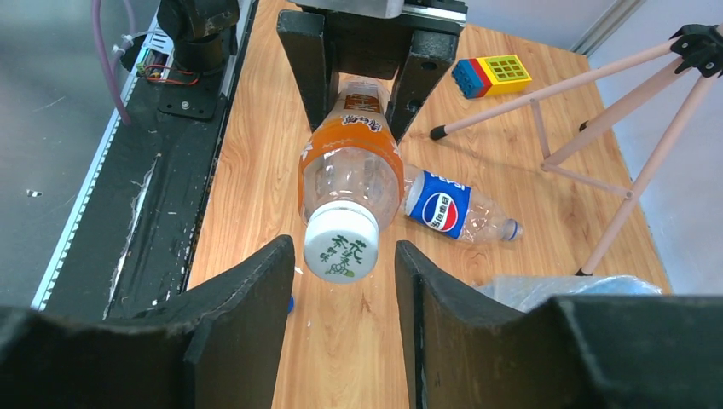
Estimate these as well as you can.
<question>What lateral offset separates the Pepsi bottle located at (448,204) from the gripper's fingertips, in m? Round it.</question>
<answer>0.13 m right.</answer>
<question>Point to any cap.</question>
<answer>(340,243)</answer>
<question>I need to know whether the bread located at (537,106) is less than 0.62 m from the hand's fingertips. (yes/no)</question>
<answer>I don't see any bread in this image.</answer>
